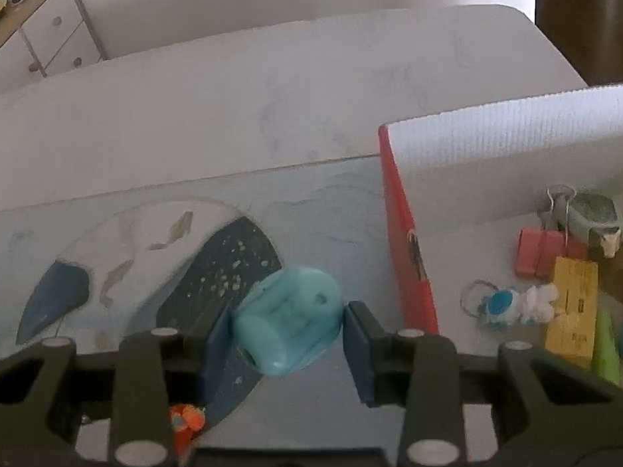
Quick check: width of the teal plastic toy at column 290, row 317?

3.2 centimetres.

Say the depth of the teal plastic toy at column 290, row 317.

12.8 centimetres.

